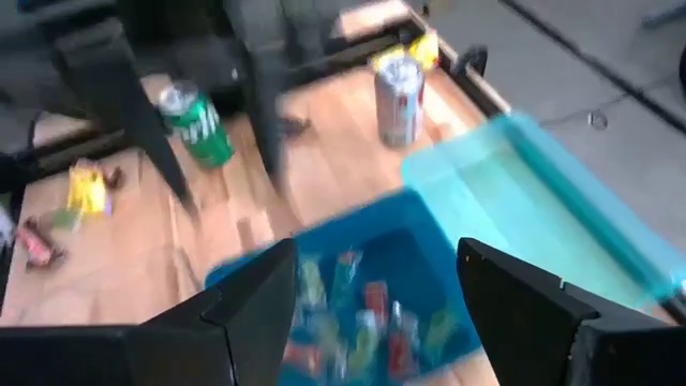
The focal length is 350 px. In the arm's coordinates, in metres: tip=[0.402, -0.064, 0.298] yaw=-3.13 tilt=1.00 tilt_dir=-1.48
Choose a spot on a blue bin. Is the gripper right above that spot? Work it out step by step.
Blue bin: at (389, 229)
Going straight down, the gripper lands: below the image
Gap right in the image ≈ 0.004 m
Gap up in the image ≈ 0.179 m
Image right, in the arm's axes = (cos(yaw), sin(yaw)) = (cos(-3.13), sin(-3.13)) = (-1.000, -0.012)
Image up, in the arm's axes = (-sin(yaw), cos(yaw)) = (0.012, -1.000)
Move = gap right · image right + gap up · image up = 0.004 · (-1.000, -0.012) + 0.179 · (0.012, -1.000) = (-0.002, -0.179) m
New position = tip + move = (0.402, -0.064) + (-0.002, -0.179) = (0.400, -0.243) m
Length of the move = √((-0.002)² + (-0.179)²) = 0.179 m
Lined up (within 0.02 m)? 0.179 ≥ 0.02, so no
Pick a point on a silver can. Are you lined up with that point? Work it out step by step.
Silver can: at (399, 78)
Going straight down, the gripper lands: below the image
Gap right in the image ≈ 0.030 m
Gap up in the image ≈ 0.321 m
Image right, in the arm's axes = (cos(yaw), sin(yaw)) = (cos(-3.13), sin(-3.13)) = (-1.000, -0.012)
Image up, in the arm's axes = (-sin(yaw), cos(yaw)) = (0.012, -1.000)
Move = gap right · image right + gap up · image up = 0.030 · (-1.000, -0.012) + 0.321 · (0.012, -1.000) = (-0.026, -0.321) m
New position = tip + move = (0.402, -0.064) + (-0.026, -0.321) = (0.376, -0.385) m
Length of the move = √((-0.026)² + (-0.321)²) = 0.322 m
Lined up (within 0.02 m)? 0.322 ≥ 0.02, so no
